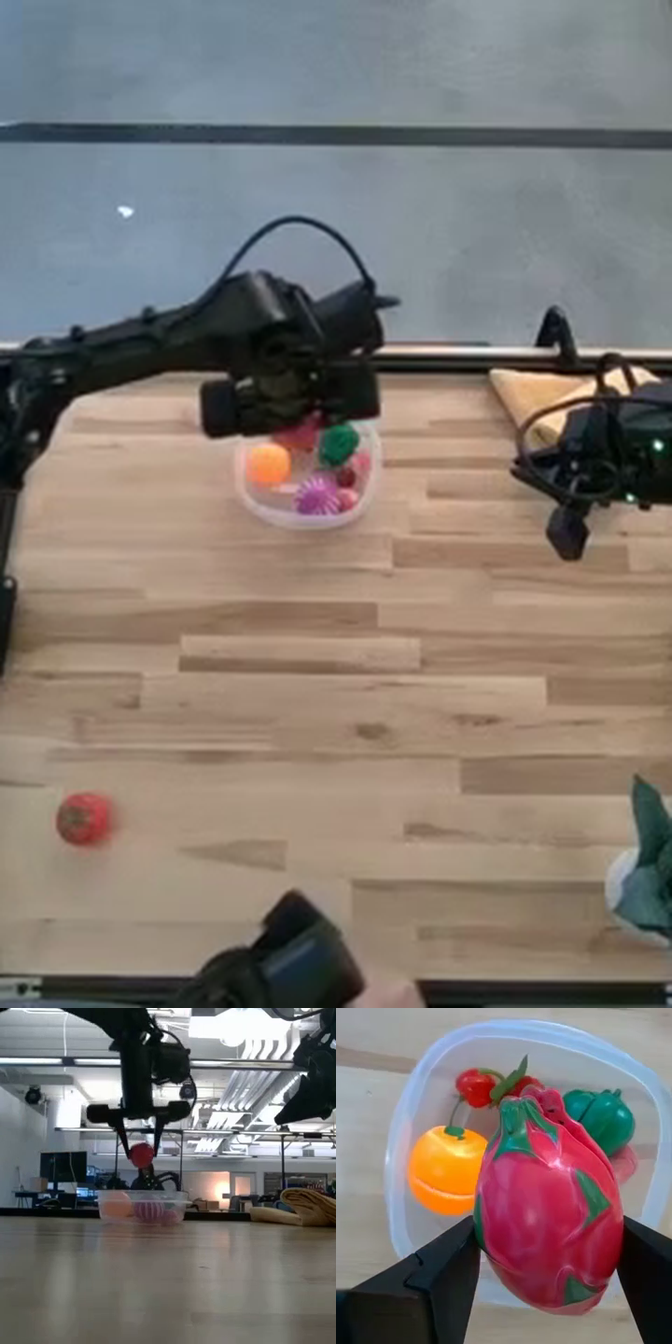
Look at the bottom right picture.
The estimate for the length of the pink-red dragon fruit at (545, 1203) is 6.3 cm.
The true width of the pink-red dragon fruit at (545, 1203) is 4.4 cm.
